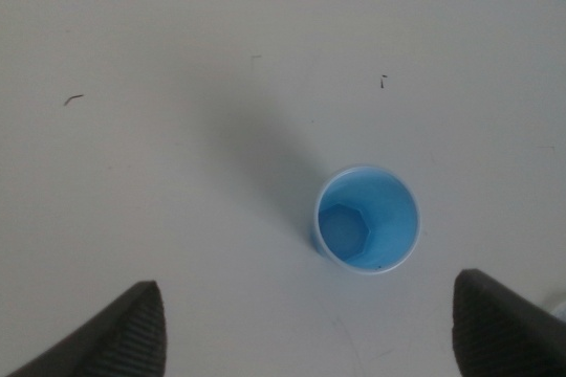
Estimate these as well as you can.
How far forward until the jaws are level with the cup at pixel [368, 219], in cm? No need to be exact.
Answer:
24 cm or so.
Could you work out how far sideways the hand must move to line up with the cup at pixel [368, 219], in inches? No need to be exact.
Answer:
Should be 2 in right.
